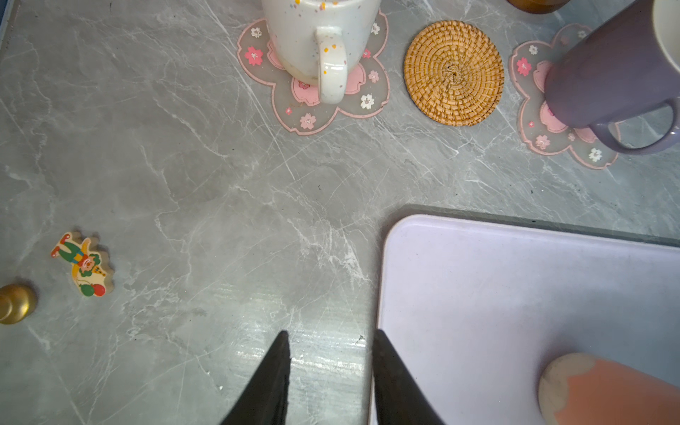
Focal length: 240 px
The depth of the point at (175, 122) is 22 centimeters.
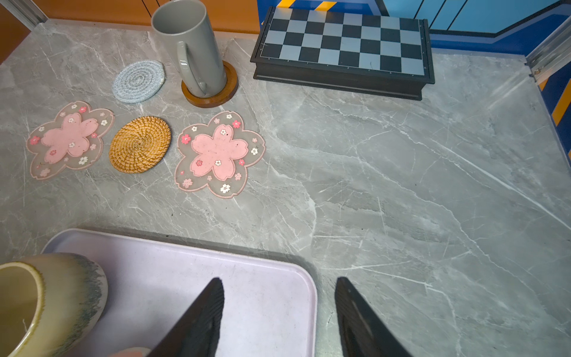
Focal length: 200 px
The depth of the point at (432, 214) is 29 centimeters.
